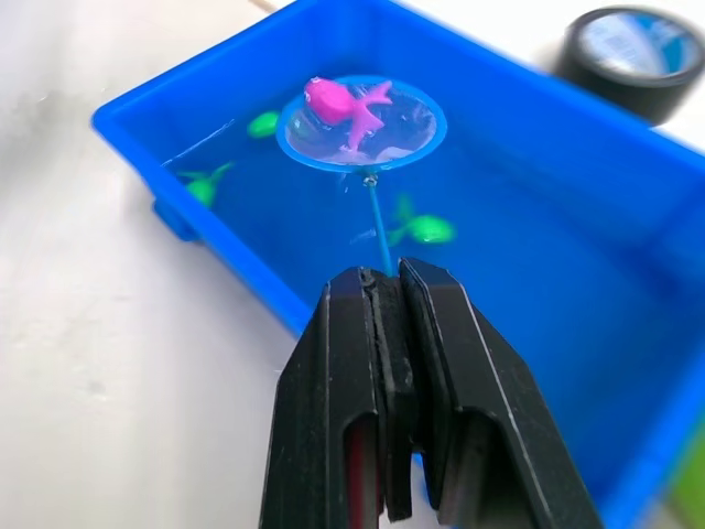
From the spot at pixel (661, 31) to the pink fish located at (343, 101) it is 0.271 m.
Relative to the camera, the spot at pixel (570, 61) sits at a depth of 0.290 m.
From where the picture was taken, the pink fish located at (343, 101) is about 0.200 m away.
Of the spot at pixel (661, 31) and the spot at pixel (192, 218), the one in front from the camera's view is the spot at pixel (192, 218).
